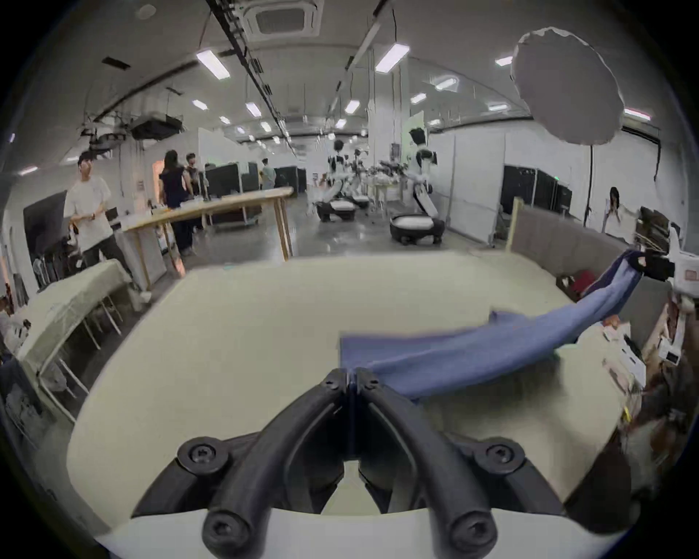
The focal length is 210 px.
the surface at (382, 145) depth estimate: 483.0 cm
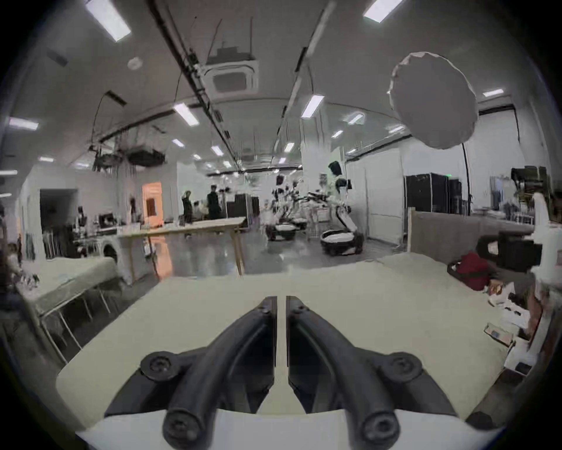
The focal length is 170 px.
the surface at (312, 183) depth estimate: 584.2 cm
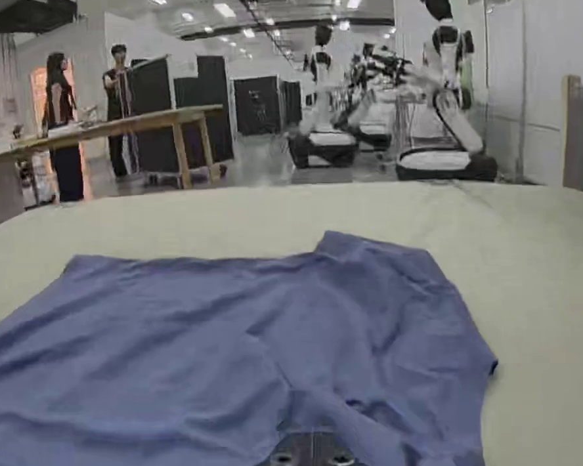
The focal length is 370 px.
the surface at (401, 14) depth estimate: 502.1 cm
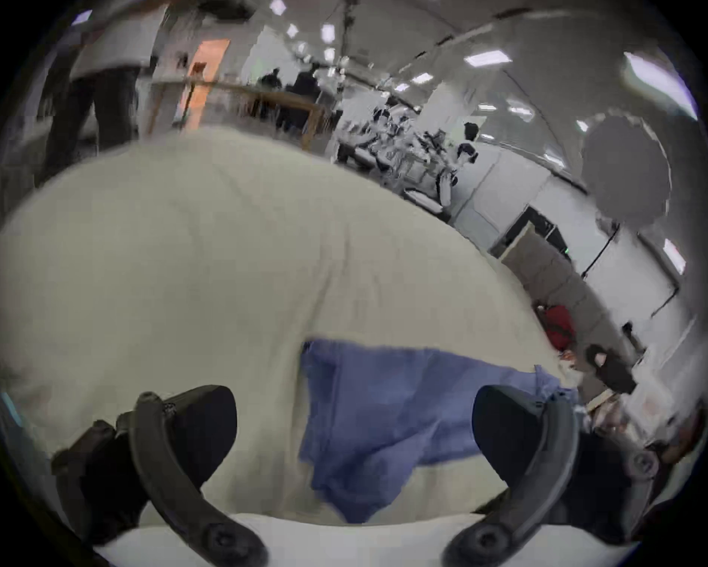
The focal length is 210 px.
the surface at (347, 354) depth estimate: 20.6 cm
